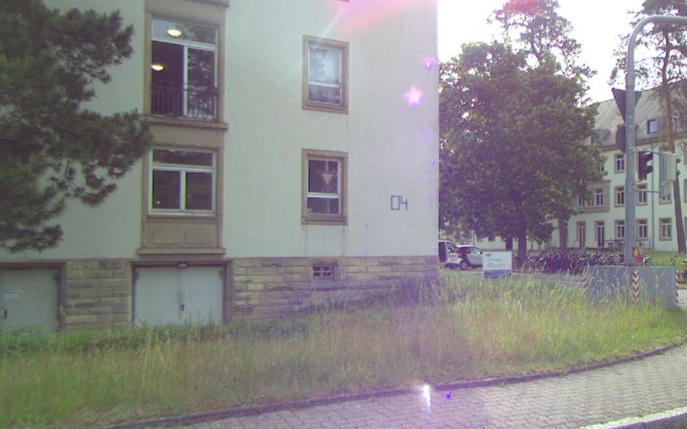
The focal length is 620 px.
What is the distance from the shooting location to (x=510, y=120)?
105 ft

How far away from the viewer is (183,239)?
1822cm

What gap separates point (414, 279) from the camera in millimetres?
20278

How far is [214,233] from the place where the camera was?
18570 millimetres

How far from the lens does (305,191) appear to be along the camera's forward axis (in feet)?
65.0

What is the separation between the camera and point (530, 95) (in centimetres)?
3322

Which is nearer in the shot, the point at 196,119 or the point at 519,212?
the point at 196,119

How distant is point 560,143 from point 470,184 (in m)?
5.23

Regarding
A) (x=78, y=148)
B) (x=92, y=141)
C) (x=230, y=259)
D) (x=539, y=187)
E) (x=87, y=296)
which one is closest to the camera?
(x=78, y=148)

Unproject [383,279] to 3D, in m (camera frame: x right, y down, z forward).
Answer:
(1.38, 2.06, 20.46)

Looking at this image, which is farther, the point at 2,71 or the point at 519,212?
the point at 519,212

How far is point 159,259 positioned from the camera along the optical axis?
1834 centimetres

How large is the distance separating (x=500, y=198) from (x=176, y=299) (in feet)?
63.2

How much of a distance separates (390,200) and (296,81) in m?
4.74

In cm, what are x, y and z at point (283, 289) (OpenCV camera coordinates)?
(-176, 218, 1921)

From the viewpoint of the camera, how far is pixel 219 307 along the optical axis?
18949 millimetres

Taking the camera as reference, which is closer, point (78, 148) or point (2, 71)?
point (2, 71)

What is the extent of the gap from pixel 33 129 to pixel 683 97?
156 ft

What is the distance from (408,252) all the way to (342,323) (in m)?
12.1

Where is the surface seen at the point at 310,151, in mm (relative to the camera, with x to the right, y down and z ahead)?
(-960, -1919, 19851)

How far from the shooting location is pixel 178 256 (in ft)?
60.0

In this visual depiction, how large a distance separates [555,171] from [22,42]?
27241mm

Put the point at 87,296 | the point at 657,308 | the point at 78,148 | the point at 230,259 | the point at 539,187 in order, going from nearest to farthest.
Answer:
the point at 657,308, the point at 78,148, the point at 87,296, the point at 230,259, the point at 539,187
